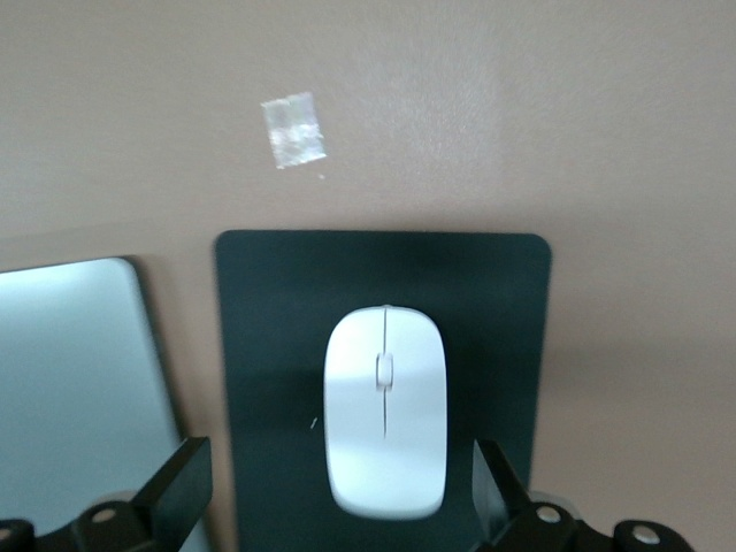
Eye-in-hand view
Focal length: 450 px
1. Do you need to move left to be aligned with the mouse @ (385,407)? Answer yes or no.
no
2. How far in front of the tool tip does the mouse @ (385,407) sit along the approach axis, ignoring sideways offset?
about 5.5 cm
